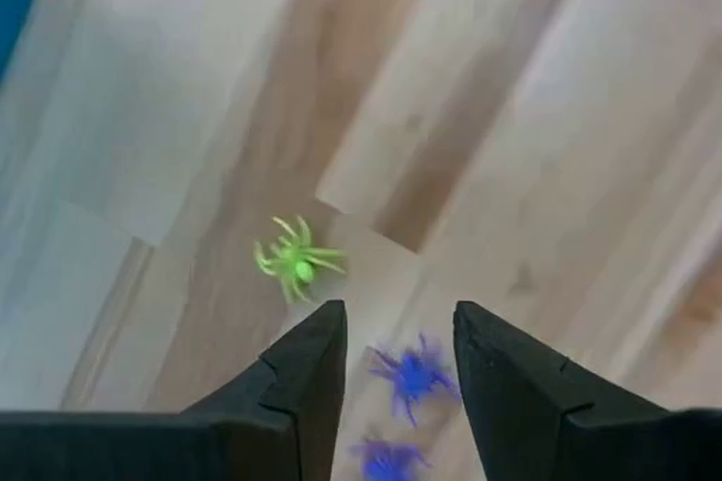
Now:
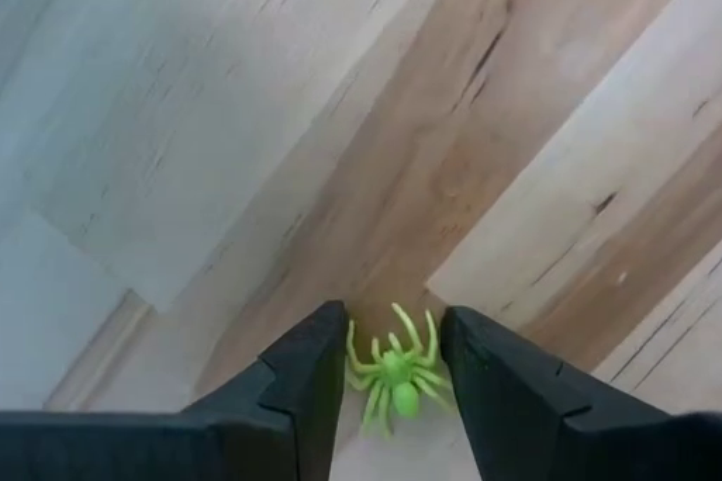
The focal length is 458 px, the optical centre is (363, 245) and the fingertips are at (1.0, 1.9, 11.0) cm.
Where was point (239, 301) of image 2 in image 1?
[202, 235]
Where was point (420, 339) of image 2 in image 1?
[296, 233]
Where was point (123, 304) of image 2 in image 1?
[132, 248]
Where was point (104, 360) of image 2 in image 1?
[126, 291]
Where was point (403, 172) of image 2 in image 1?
[286, 127]
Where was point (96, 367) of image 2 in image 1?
[121, 298]
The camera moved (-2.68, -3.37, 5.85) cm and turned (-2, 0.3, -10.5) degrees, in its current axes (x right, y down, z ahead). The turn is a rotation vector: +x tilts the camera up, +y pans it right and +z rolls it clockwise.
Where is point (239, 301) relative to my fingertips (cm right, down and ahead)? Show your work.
Same point in image 1: (202, 235)
Lens distortion: small
With the camera's turn undone = (202, 235) rotated by (2, -0.3, 10.5) degrees = (205, 190)
Disparity in y = 190 − 301 = -111 px
Pixels from centre = 190 − 245 = -55 px
Depth = (focal length × move down − pixels from centre × move ahead) / disparity = (458 × (-3.37) − (-55) × 5.85) / (-111) = (-1543.46 − (-321.75)) / (-111) = -1221.71 / (-111) = 11.0 cm
Right of the camera = (x − centre x) × depth / focal length = (239 − 363) × 11.0 / 458 = -3.0 cm
Down from the camera = (y − centre y) × depth / focal length = (301 − 245) × 11.0 / 458 = 1.3 cm
Offset = (right, down, depth) − fingertips = (-3.0, 1.3, 11.0) − (1.0, 1.9, 11.0) = (-4.0, -0.6, 0.0) cm
Between the fingers? maybe
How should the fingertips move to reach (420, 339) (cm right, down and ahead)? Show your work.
Same point in image 1: (296, 233)
Lens distortion: small
With the camera's turn undone = (296, 233) rotated by (2, -0.3, 10.5) degrees = (298, 205)
Disparity in y = 205 − 339 = -134 px
Pixels from centre = 205 − 245 = -40 px
Depth = (focal length × move down − pixels from centre × move ahead) / disparity = (458 × (-3.37) − (-40) × 5.85) / (-134) = (-1543.46 − (-234)) / (-134) = -1309.46 / (-134) = 9.8 cm
Right of the camera = (x − centre x) × depth / focal length = (420 − 363) × 9.8 / 458 = 1.2 cm
Down from the camera = (y − centre y) × depth / focal length = (339 − 245) × 9.8 / 458 = 2.0 cm
Offset = (right, down, depth) − fingertips = (1.2, 2.0, 9.8) − (1.0, 1.9, 11.0) = (0.2, 0.1, -1.2) cm
Between the fingers? yes
